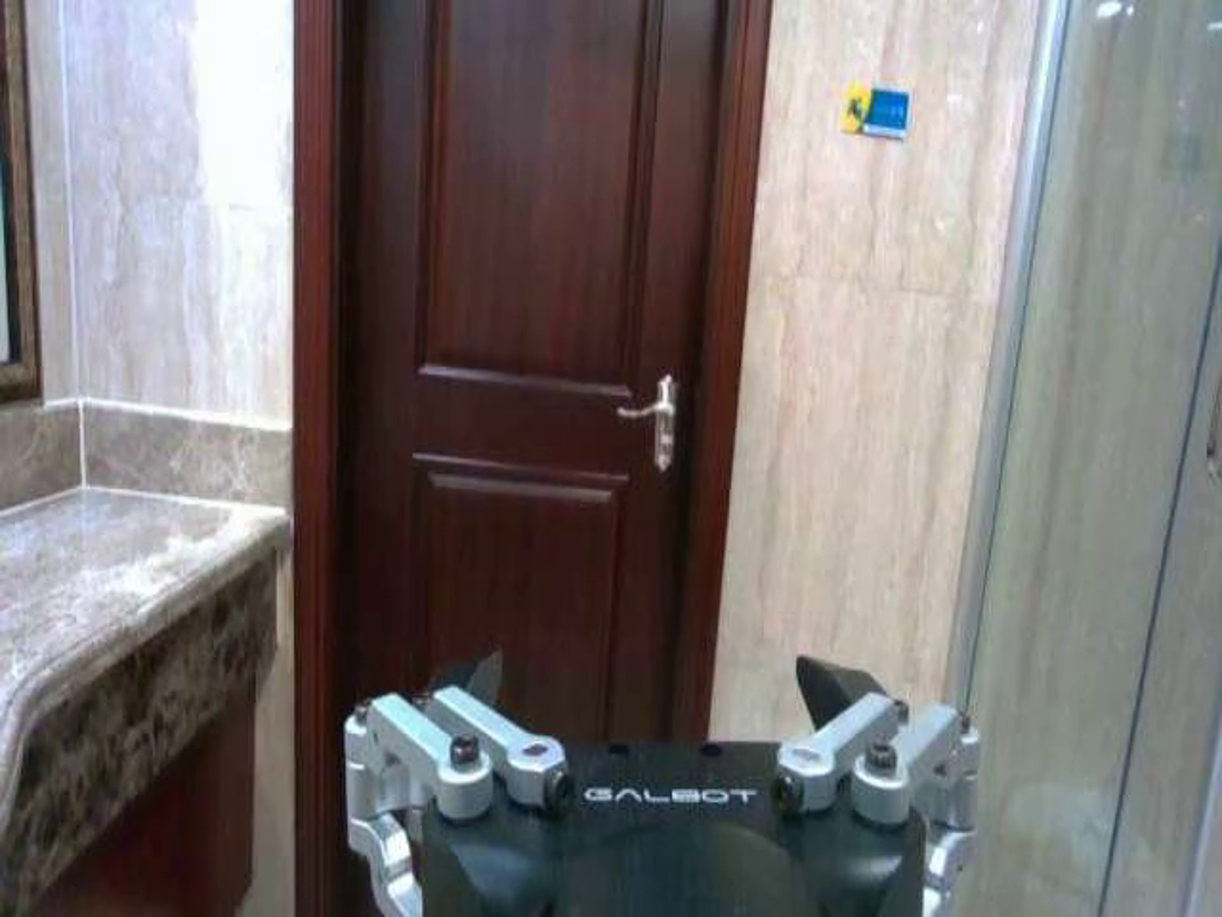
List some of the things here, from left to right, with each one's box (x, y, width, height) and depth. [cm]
- marble countertop: [0, 489, 288, 342]; 82.2 cm
- dark brown wooden door: [338, 0, 384, 739]; 121.8 cm
- blue and yellow sign: [842, 84, 67, 55]; 114.6 cm
- glass shower door: [959, 0, 263, 917]; 98.8 cm

